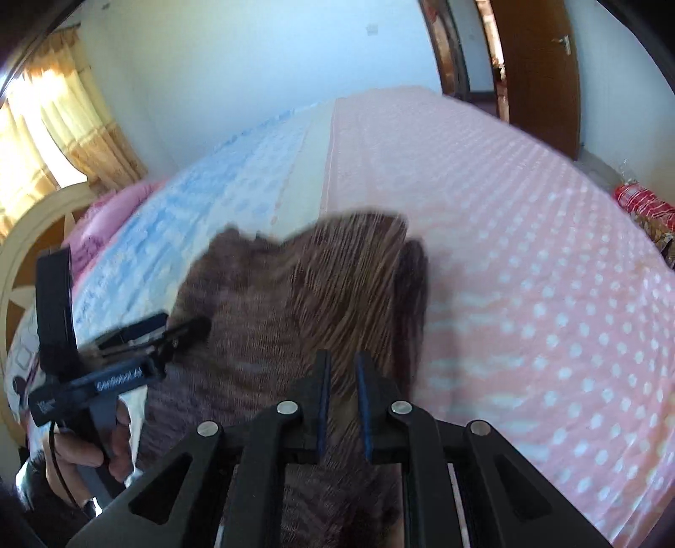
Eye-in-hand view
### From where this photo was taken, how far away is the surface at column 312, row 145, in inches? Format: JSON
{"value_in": 19.4}

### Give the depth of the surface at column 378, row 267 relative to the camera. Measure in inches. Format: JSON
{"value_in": 6.2}

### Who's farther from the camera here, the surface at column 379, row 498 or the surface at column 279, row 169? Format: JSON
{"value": "surface at column 279, row 169"}

